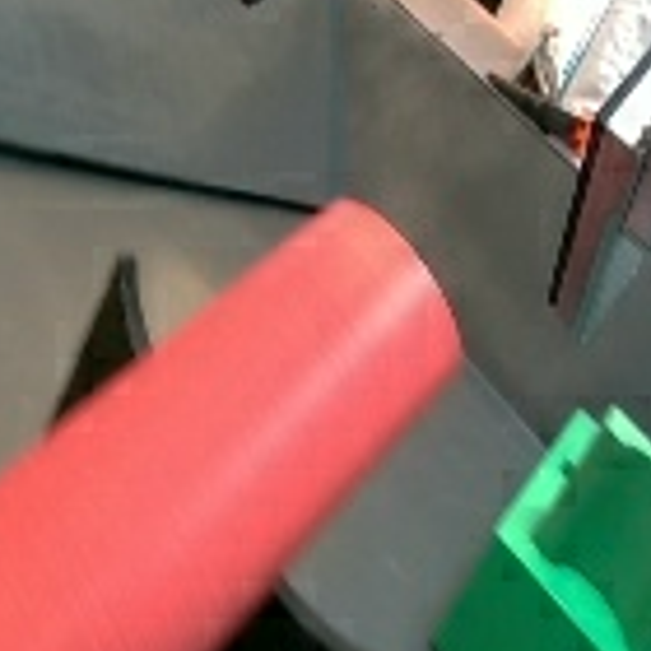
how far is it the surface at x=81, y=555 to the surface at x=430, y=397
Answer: A string stretched from the surface at x=81, y=555 to the surface at x=430, y=397 would measure 9.2 centimeters.
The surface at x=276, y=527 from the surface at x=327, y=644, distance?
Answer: In the real scene, the surface at x=276, y=527 and the surface at x=327, y=644 are separated by 2.8 centimeters, point to point.
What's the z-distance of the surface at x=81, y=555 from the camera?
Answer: The surface at x=81, y=555 has a depth from the camera of 14.6 centimeters.
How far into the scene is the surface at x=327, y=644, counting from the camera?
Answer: In this image, the depth of the surface at x=327, y=644 is roughly 17.6 centimeters.
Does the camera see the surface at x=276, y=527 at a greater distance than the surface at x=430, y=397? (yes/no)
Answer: no
